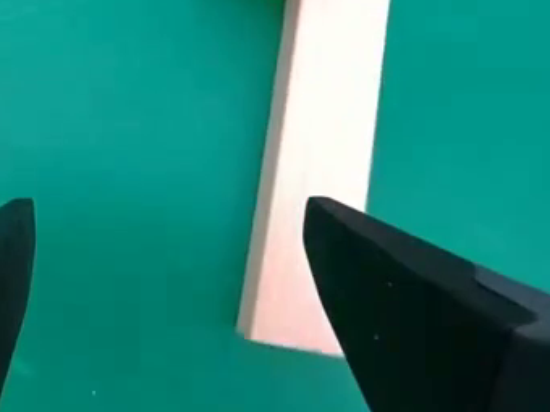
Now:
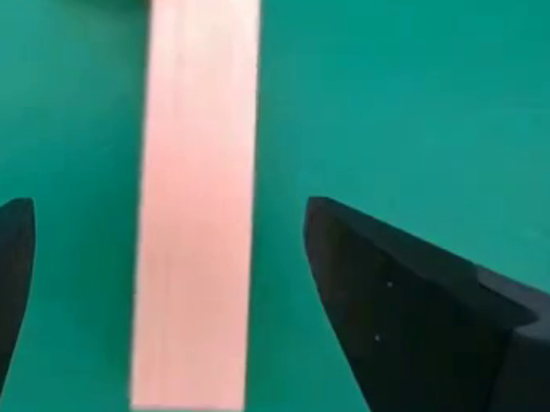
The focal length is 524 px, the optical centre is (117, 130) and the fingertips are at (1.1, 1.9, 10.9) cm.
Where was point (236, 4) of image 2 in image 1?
[371, 7]
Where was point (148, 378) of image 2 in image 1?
[264, 319]
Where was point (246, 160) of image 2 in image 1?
[366, 150]
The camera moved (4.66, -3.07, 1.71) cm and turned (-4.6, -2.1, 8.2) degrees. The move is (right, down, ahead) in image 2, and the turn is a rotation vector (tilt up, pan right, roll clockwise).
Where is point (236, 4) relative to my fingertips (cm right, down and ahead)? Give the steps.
Same point in image 1: (371, 7)
Lens distortion: small
With the camera's turn undone = (371, 7) rotated by (4.6, 2.1, -8.2) degrees = (378, -79)
Parallax in x = 378 - 236 = 142 px
Pixels from centre = 378 - 117 = 261 px
Depth = (focal length * move right - pixels from centre * move ahead) / parallax = (524 * 4.66 - 261 * 1.71) / 142 = (2441.84 - 446.31) / 142 = 1995.53 / 142 = 14.1 cm
Right of the camera = (x - centre x) * depth / focal length = (236 - 117) * 14.1 / 524 = 3.2 cm
Down from the camera = (y - centre y) * depth / focal length = (4 - 130) * 14.1 / 524 = -3.4 cm
Offset = (right, down, depth) - fingertips = (3.2, -3.4, 14.1) - (1.1, 1.9, 10.9) = (2.1, -5.3, 3.2) cm
Between the fingers? no
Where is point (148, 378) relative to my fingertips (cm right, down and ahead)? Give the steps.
Same point in image 1: (264, 319)
Lens distortion: small
With the camera's turn undone = (264, 319) rotated by (4.6, 2.1, -8.2) degrees = (303, 251)
Parallax in x = 303 - 148 = 155 px
Pixels from centre = 303 - 117 = 186 px
Depth = (focal length * move right - pixels from centre * move ahead) / parallax = (524 * 4.66 - 186 * 1.71) / 155 = (2441.84 - 318.06) / 155 = 2123.78 / 155 = 13.7 cm
Right of the camera = (x - centre x) * depth / focal length = (148 - 117) * 13.7 / 524 = 0.8 cm
Down from the camera = (y - centre y) * depth / focal length = (378 - 130) * 13.7 / 524 = 6.5 cm
Offset = (right, down, depth) - fingertips = (0.8, 6.5, 13.7) - (1.1, 1.9, 10.9) = (-0.3, 4.6, 2.8) cm
Between the fingers? no
